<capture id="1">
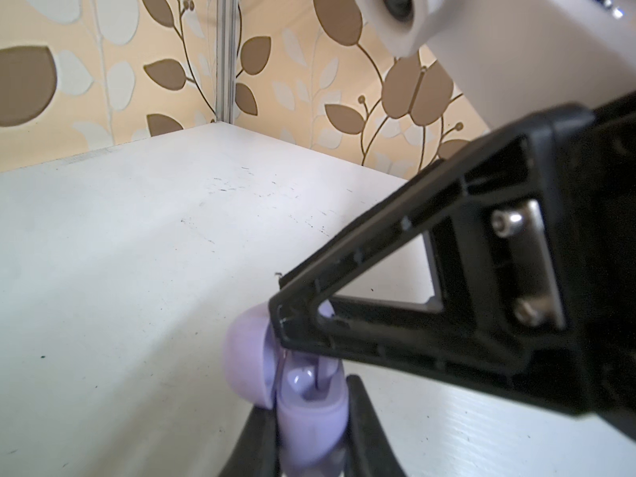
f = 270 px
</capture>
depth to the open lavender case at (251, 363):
0.073 metres
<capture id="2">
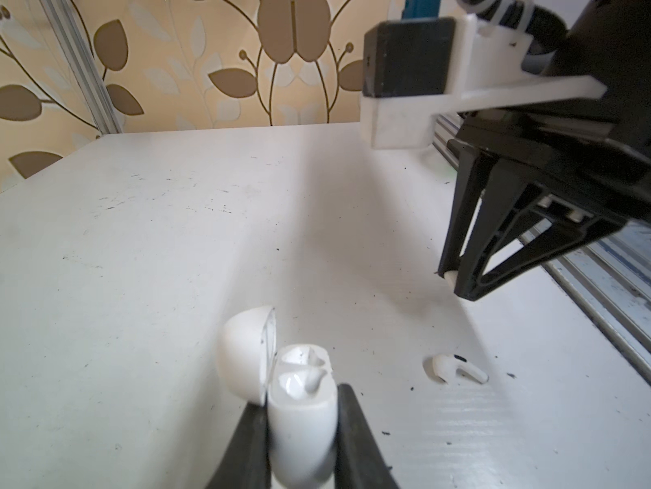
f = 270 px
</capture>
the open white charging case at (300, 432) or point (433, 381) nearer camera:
the open white charging case at (300, 432)
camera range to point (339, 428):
0.078 metres
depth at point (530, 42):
0.129 metres
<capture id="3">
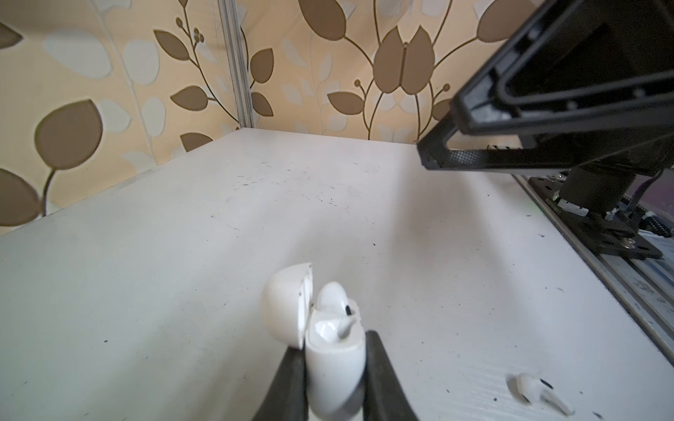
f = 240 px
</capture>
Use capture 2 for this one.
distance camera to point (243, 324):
0.086 metres
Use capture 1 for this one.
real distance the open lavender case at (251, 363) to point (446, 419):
0.188 metres
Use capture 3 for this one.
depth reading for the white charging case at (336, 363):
0.071 metres
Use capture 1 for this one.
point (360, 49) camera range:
0.605 metres
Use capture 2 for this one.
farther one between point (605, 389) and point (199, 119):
point (199, 119)
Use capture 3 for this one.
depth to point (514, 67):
0.080 metres
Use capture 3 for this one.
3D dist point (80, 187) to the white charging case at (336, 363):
0.543 metres
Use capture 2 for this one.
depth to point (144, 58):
0.578 metres
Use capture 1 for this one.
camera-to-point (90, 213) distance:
0.292 metres
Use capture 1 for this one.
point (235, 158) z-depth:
0.513 metres
